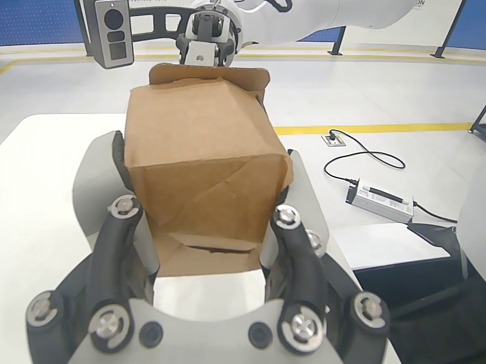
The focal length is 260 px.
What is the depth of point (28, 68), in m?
2.53
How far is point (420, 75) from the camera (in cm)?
253.8
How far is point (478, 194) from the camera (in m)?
0.32
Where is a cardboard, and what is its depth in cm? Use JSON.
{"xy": [209, 165], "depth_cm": 10.0}
